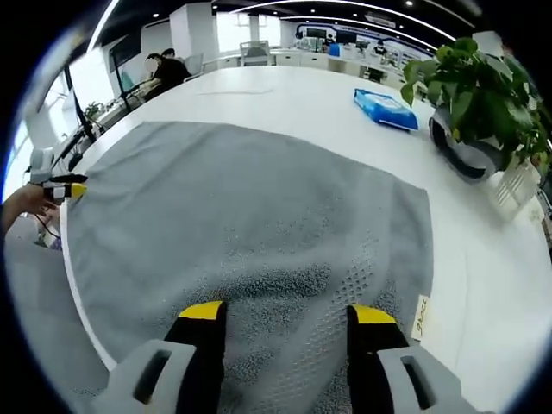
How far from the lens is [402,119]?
0.27 metres

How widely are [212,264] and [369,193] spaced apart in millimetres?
167

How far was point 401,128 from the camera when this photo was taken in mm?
295

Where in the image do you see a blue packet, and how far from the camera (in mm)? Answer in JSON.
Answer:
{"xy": [385, 109], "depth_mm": 270}

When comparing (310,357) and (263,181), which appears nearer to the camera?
(310,357)

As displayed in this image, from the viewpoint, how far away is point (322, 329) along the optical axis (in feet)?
0.33

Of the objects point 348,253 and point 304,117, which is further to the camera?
point 304,117

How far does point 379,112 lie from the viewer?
27.6 cm

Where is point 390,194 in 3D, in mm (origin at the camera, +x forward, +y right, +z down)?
(179, 119, -31)

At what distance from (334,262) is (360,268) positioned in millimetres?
21

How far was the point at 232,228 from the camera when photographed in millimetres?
156

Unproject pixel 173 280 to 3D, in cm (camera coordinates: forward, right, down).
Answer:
(12.7, -9.2, 4.9)

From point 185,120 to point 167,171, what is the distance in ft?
0.66

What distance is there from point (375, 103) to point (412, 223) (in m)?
0.28

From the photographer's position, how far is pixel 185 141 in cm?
25.1

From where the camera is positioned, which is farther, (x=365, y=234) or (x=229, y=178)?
(x=229, y=178)

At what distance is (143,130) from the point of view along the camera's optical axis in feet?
1.07

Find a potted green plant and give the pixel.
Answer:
(483,95)

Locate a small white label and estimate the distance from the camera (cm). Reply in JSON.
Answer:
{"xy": [421, 315], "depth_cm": 10.5}

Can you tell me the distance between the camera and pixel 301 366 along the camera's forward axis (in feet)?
0.28
